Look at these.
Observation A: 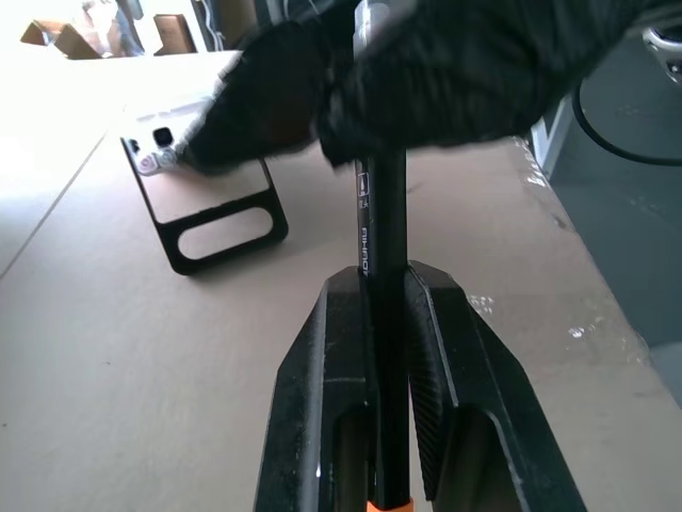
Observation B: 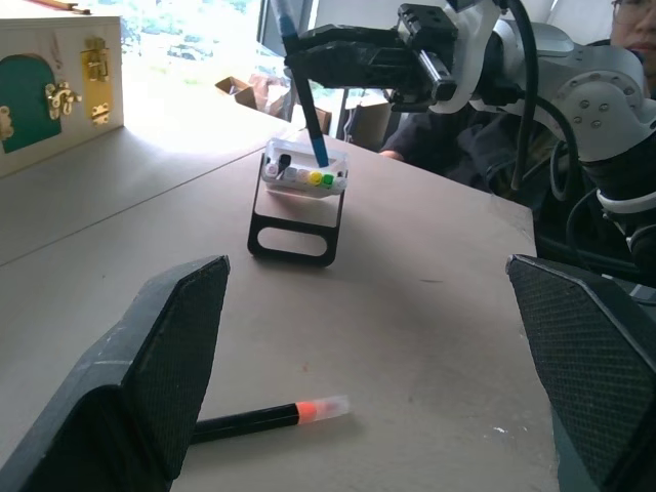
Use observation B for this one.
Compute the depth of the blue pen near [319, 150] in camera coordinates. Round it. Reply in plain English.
Depth: 30 cm.
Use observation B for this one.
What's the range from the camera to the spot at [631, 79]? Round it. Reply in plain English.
The spot at [631, 79] sits about 26 cm away.
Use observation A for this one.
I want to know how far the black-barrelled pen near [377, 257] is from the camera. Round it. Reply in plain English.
Maybe 9 cm.
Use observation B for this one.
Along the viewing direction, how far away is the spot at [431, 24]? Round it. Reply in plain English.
The camera is 24 cm from the spot at [431, 24].
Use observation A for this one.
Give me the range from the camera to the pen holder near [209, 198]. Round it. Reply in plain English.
The camera is 25 cm from the pen holder near [209, 198].
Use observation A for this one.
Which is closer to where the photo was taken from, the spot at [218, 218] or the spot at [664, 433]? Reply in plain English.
It looks like the spot at [664, 433] is nearer.
